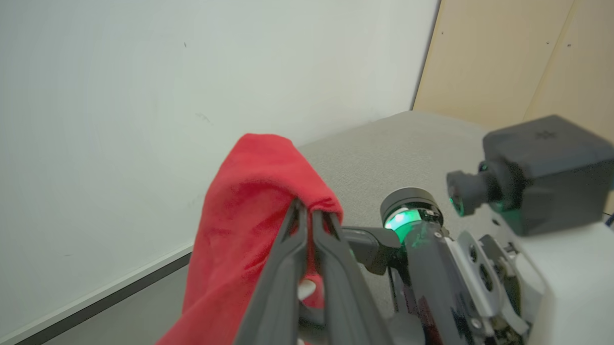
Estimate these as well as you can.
Input: Looking at this photo, what's the depth of pixel (x=154, y=37) (inches)?
Output: 19.5
Input: Pixel (x=93, y=85) and pixel (x=108, y=30): distance (inches)?
Output: 4.1
Input: So how far is pixel (x=241, y=32) from pixel (x=280, y=30) (inches)?
Output: 5.2
Input: Is pixel (x=241, y=32) less than 40 inches from the camera?
Output: yes
Input: So how far is pixel (x=251, y=114) from pixel (x=154, y=37) (inches)?
Output: 11.8
Input: Please report the distance between the lens and pixel (x=217, y=26). (in inches)
Output: 22.8
